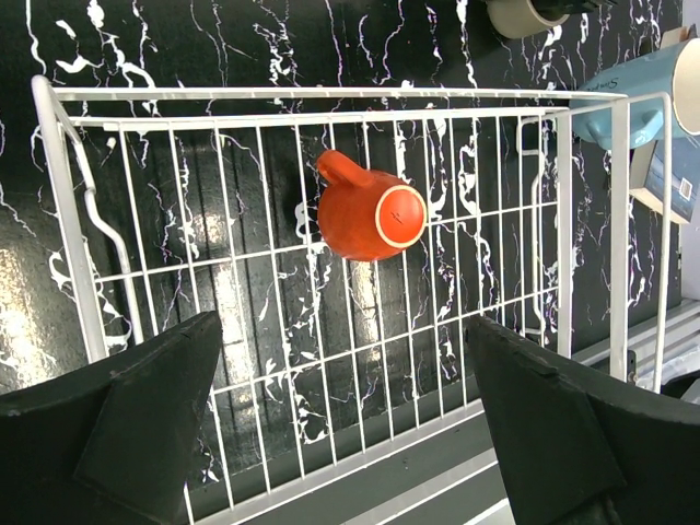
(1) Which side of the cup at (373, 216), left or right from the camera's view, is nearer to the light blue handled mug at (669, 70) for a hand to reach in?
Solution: right
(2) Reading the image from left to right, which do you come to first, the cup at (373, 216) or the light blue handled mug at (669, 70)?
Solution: the cup
